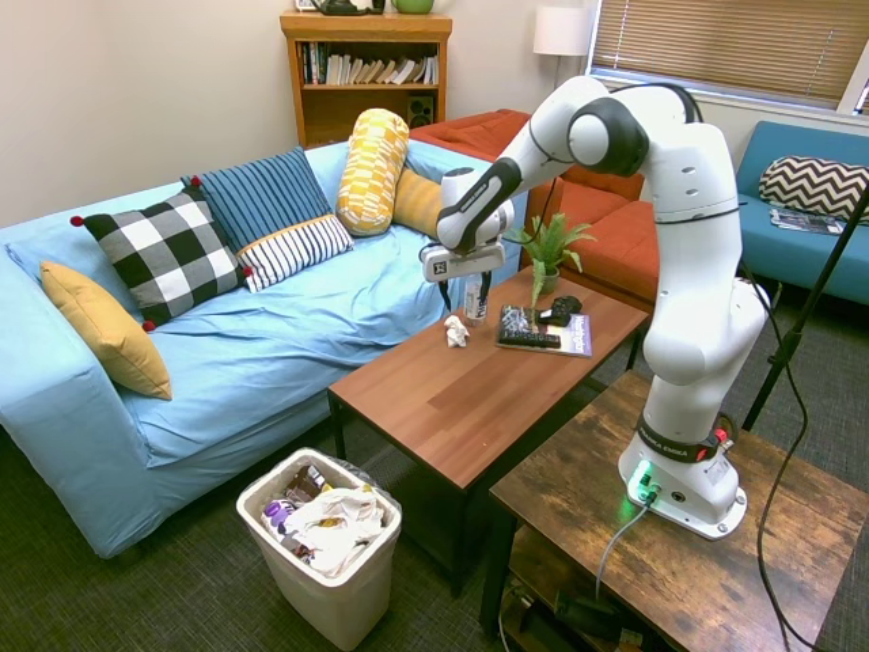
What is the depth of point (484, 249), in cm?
125.8
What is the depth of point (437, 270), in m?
1.271
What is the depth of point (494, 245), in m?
1.262
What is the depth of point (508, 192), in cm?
96.0
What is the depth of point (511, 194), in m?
0.971
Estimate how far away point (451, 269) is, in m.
1.278
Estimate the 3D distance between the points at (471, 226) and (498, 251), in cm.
25.5
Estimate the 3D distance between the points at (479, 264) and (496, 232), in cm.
16.9
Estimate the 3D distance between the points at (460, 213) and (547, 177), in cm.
18.1
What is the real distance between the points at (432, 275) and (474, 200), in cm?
30.0
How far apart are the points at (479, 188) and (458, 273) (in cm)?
32.9
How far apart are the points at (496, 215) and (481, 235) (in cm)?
5.5
